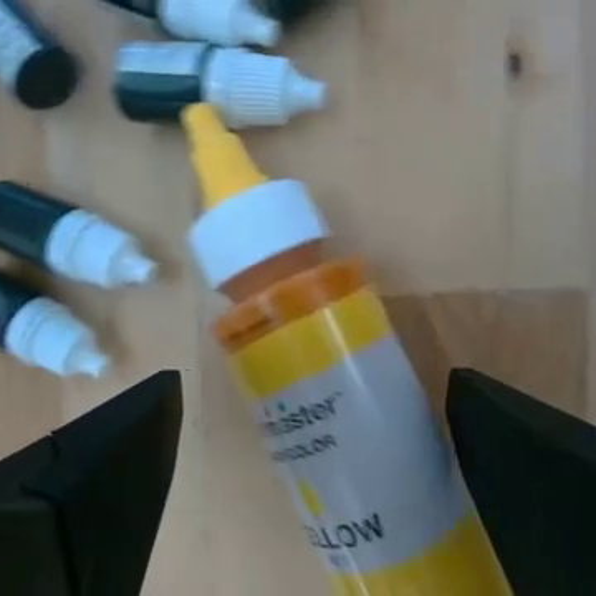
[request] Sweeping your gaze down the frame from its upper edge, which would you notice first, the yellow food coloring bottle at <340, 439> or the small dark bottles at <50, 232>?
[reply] The small dark bottles
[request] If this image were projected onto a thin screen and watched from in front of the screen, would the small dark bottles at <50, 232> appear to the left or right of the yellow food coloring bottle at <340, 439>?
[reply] Left
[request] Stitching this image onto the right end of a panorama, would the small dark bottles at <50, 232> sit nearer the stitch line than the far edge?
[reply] Yes
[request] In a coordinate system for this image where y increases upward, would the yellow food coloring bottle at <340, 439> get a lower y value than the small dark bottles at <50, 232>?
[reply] Yes
